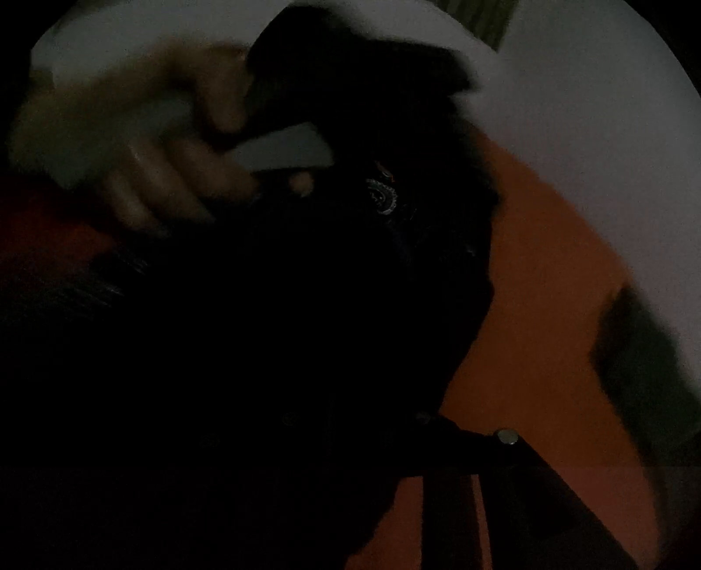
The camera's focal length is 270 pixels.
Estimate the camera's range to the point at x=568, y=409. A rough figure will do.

Somewhere near 192 mm.

